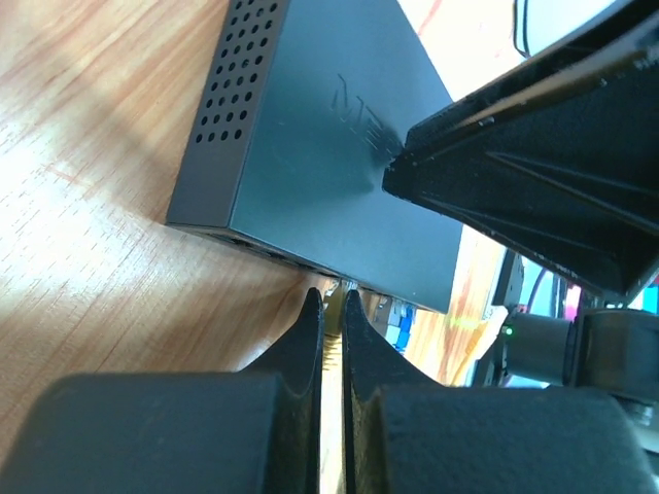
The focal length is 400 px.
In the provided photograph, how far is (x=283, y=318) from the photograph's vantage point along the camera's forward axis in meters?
0.14

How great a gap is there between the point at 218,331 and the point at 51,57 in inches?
3.12

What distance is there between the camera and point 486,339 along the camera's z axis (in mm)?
365

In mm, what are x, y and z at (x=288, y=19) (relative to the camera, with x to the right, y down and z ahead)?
(-12, -57, 99)

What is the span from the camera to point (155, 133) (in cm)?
9.9

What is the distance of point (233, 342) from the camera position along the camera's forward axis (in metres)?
0.13

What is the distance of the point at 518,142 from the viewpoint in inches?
4.24

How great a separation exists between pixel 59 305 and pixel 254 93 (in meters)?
0.06

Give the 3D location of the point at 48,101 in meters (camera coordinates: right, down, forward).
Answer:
(-0.058, -0.030, 0.080)

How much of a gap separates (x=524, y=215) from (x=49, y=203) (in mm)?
122

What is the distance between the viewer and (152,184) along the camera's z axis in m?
0.10

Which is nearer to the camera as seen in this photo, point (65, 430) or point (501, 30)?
point (65, 430)

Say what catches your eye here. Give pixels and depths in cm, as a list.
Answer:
- switch [310, 154]: 11.0 cm
- plug [332, 296]: 13.9 cm

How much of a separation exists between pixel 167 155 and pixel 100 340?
0.05 m

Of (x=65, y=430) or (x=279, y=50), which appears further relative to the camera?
(x=279, y=50)

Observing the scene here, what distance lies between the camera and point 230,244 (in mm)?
121

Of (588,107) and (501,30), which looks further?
(501,30)

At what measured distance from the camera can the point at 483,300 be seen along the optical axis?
14.63 inches
